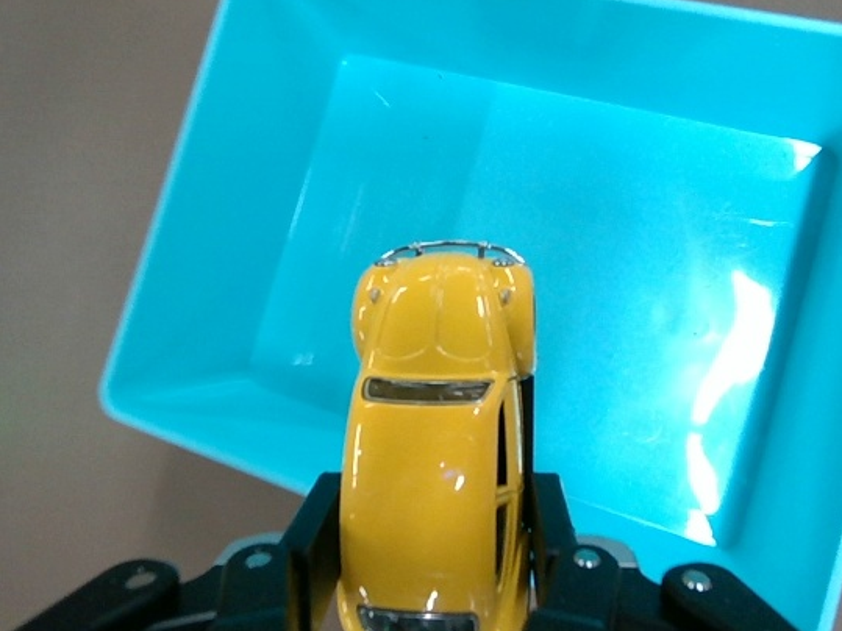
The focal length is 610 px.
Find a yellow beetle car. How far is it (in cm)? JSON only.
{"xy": [431, 492], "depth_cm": 12.4}
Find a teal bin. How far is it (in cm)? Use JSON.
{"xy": [713, 180], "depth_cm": 31.1}
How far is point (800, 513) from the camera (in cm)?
23.3
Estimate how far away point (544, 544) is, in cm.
12.4
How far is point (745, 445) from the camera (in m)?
0.294
